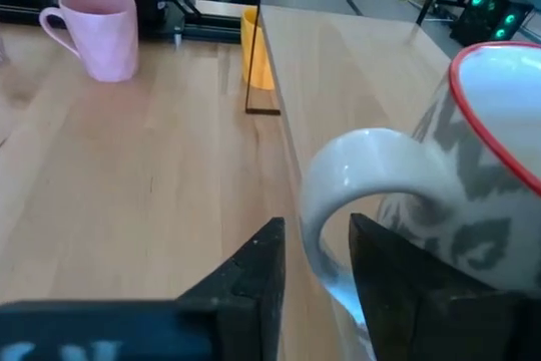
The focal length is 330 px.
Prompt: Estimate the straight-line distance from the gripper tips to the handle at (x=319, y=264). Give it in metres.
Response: 0.012 metres

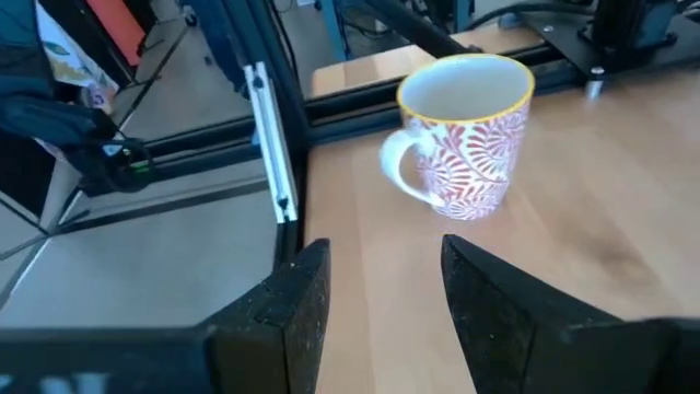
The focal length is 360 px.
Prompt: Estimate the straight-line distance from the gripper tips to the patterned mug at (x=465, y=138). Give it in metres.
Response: 0.138 metres

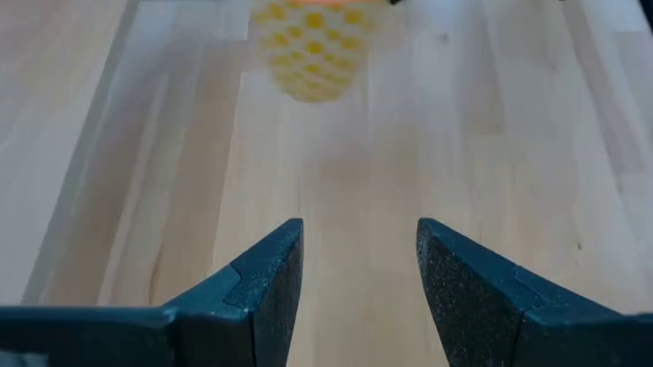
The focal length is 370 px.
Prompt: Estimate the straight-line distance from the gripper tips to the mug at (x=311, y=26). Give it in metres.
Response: 0.143 metres

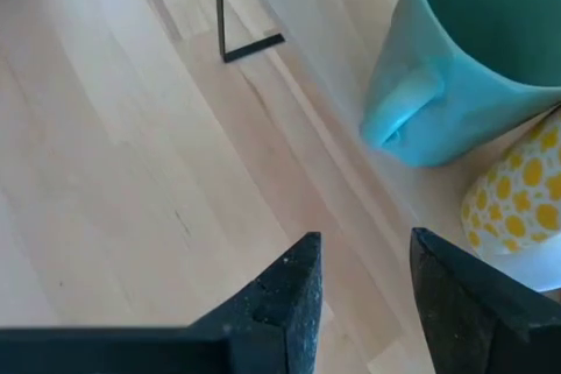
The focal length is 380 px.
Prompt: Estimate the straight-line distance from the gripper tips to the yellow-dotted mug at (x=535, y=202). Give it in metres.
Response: 0.090 metres

